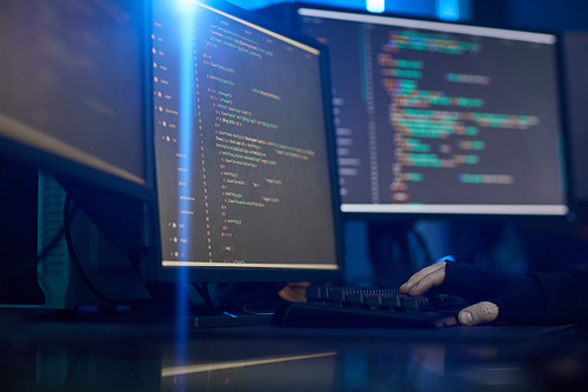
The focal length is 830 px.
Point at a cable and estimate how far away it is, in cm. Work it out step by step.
Location: (79, 264)
Opposite edges: (64, 203), (114, 304)
Size in pixels = √((114 - 64)² + (304 - 203)²) = 113 px
True size ≈ 15.9 cm
Depth = focal length × true size / size in pixels = 830 × 15.9 / 113 = 116.8 cm
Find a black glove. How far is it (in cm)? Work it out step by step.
Location: (498, 291)
Opposite edges: (446, 272), (545, 310)
Size in pixels = √((545 - 446)² + (310 - 272)²) = 106 px
True size ≈ 14.2 cm
Depth = focal length × true size / size in pixels = 830 × 14.2 / 106 = 111.2 cm
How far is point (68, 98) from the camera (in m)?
0.922
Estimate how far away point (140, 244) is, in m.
1.098
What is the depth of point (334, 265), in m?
1.428
